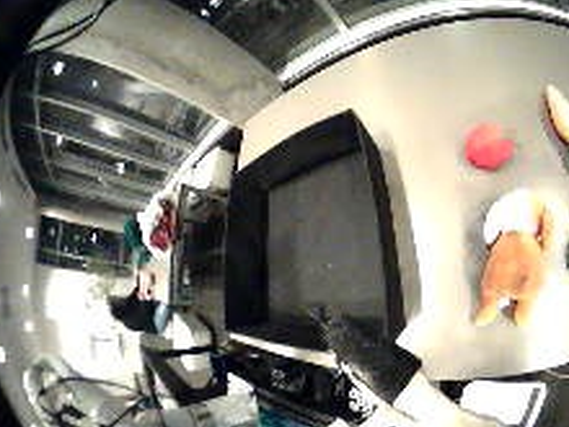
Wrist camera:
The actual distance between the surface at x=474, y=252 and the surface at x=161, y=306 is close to 311 cm.
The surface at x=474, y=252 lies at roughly 22 cm from the camera.
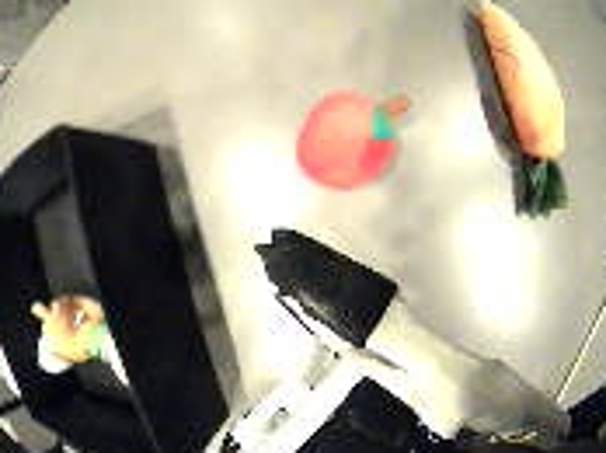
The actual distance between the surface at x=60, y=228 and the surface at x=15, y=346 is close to 25 cm.
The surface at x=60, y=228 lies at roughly 33 cm from the camera.
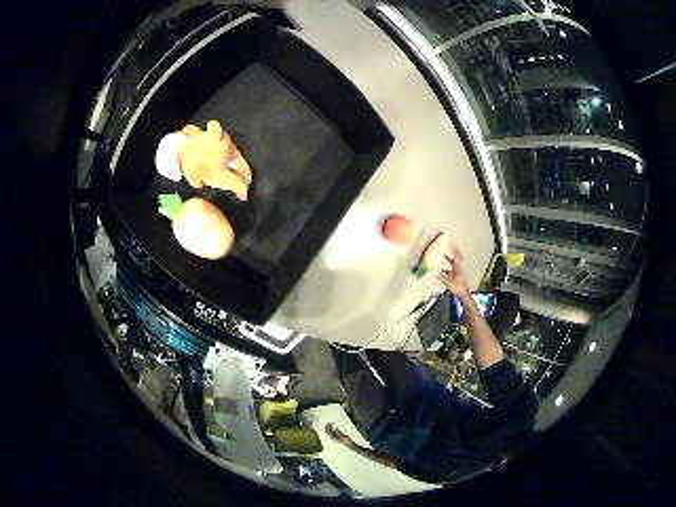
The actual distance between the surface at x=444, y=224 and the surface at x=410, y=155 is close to 33 cm.
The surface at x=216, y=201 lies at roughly 25 cm from the camera.
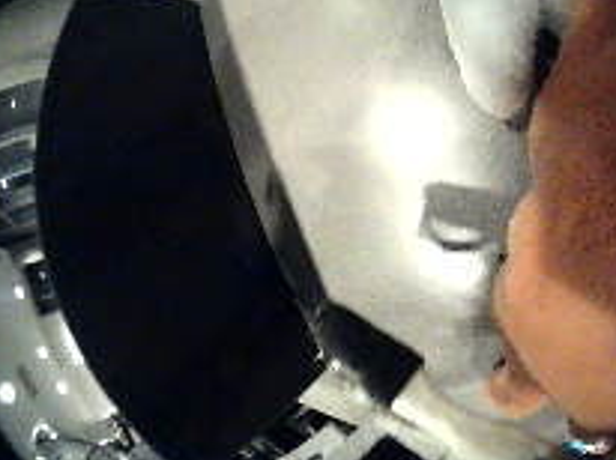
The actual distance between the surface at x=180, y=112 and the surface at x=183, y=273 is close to 11 cm.
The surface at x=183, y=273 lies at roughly 12 cm from the camera.
